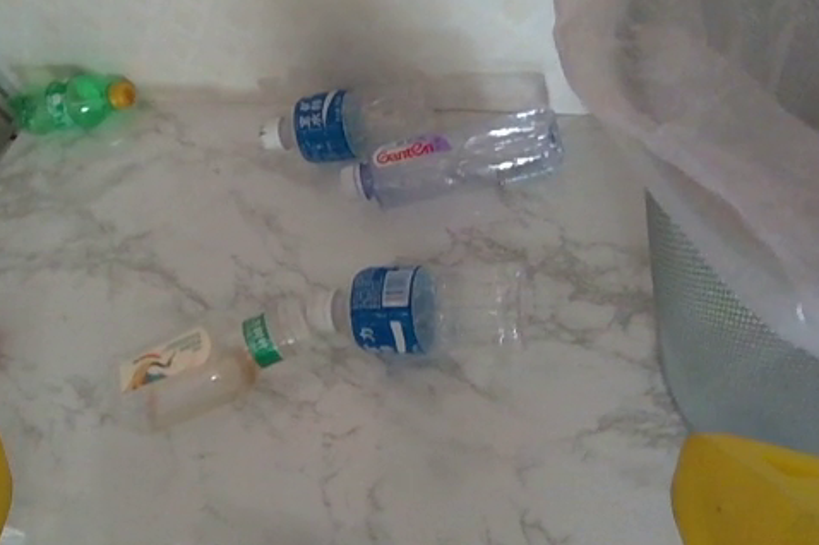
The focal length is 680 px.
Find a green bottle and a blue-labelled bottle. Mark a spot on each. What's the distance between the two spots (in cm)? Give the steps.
Green bottle: at (72, 103), depth: about 77.0 cm
Blue-labelled bottle: at (424, 307), depth: about 47.6 cm
Gap in the image plane: about 41.0 cm
Depth gap = 77.0 - 47.6 = 29.4 cm
Straight-line distance = sqrt(gap in the image plane^2 + depth gap^2) = sqrt(41.0^2 + 29.4^2) = 50.5 cm
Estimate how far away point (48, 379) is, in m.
0.612
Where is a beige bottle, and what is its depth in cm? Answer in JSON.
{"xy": [192, 371], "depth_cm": 50.1}
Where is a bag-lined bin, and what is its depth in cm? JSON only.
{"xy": [768, 302], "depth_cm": 18.2}
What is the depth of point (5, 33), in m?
0.784
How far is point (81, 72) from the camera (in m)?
0.804
